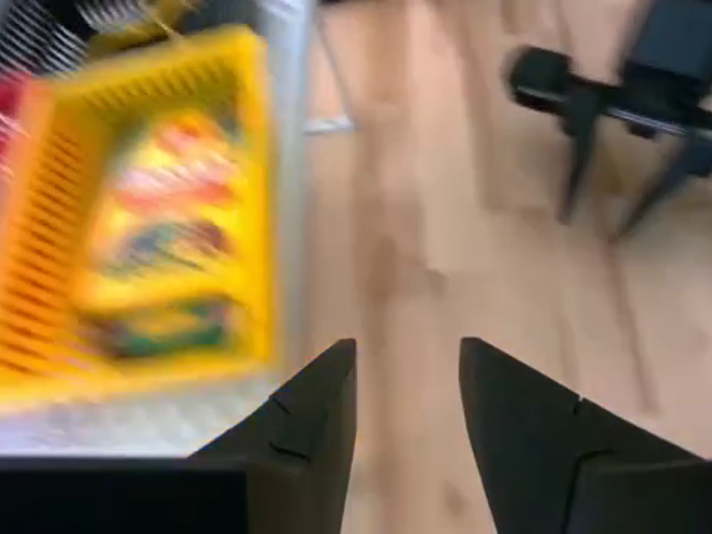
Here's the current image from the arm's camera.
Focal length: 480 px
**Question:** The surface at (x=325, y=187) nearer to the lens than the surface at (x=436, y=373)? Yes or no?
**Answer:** no

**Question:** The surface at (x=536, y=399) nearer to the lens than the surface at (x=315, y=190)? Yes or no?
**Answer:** yes

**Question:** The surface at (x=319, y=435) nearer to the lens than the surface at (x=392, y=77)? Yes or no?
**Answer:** yes

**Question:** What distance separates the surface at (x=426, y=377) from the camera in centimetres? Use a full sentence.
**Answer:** The surface at (x=426, y=377) is at a depth of 32.7 cm.

